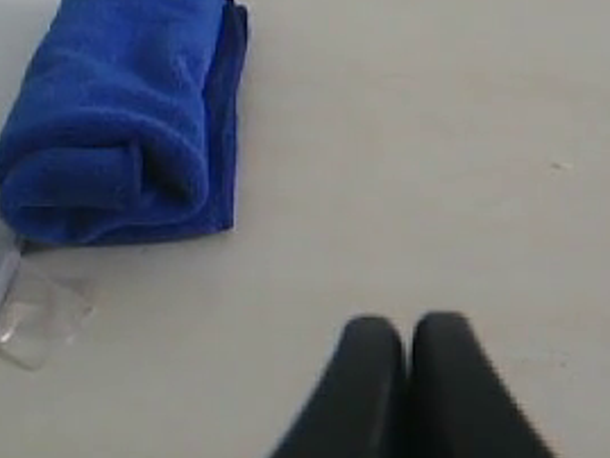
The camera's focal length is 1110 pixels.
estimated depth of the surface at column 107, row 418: 345 mm
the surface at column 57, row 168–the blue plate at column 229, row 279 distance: no blue plate in this image
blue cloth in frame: yes
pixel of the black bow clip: not visible
